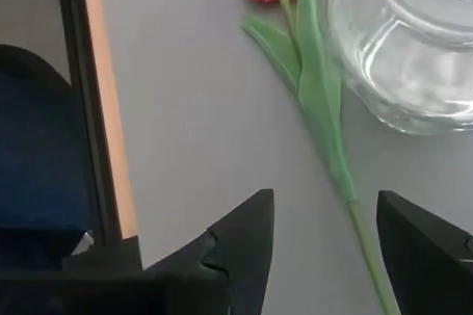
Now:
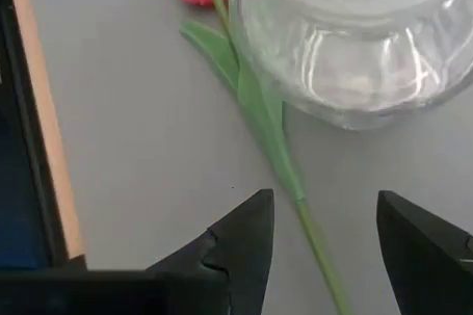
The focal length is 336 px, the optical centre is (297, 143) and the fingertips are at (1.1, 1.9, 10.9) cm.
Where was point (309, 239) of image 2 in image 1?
[359, 241]
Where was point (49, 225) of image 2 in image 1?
[104, 206]
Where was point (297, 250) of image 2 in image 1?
[347, 250]
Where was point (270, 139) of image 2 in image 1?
[328, 138]
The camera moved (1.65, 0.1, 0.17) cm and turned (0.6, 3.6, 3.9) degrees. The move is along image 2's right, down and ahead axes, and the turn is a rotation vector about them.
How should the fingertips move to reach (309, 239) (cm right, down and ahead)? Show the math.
Same point in image 1: (359, 241)
Lens distortion: small
Without the rotation = (359, 241) rotated by (-0.6, -3.6, -3.9) degrees = (344, 240)
Disparity in x = 344 - 309 = 35 px
Pixels from centre = 344 - 297 = 47 px
Depth = (focal length * move right - pixels from centre * move ahead) / disparity = (336 * 1.65 - 47 * 0.17) / 35 = (554.4 - 7.99) / 35 = 546.41 / 35 = 15.6 cm
Right of the camera = (x - centre x) * depth / focal length = (309 - 297) * 15.6 / 336 = 0.6 cm
Down from the camera = (y - centre y) * depth / focal length = (239 - 143) * 15.6 / 336 = 4.5 cm
Offset = (right, down, depth) - fingertips = (0.6, 4.5, 15.6) - (1.1, 1.9, 10.9) = (-0.5, 2.6, 4.7) cm
Between the fingers? no
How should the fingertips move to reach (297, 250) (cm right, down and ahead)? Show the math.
Same point in image 1: (347, 250)
Lens distortion: small
Without the rotation = (347, 250) rotated by (-0.6, -3.6, -3.9) degrees = (333, 250)
Disparity in x = 333 - 297 = 36 px
Pixels from centre = 333 - 297 = 36 px
Depth = (focal length * move right - pixels from centre * move ahead) / disparity = (336 * 1.65 - 36 * 0.17) / 36 = (554.4 - 6.12) / 36 = 548.28 / 36 = 15.2 cm
Right of the camera = (x - centre x) * depth / focal length = (297 - 297) * 15.2 / 336 = 0.0 cm
Down from the camera = (y - centre y) * depth / focal length = (250 - 143) * 15.2 / 336 = 4.8 cm
Offset = (right, down, depth) - fingertips = (0.0, 4.8, 15.2) - (1.1, 1.9, 10.9) = (-1.1, 2.9, 4.3) cm
Between the fingers? no
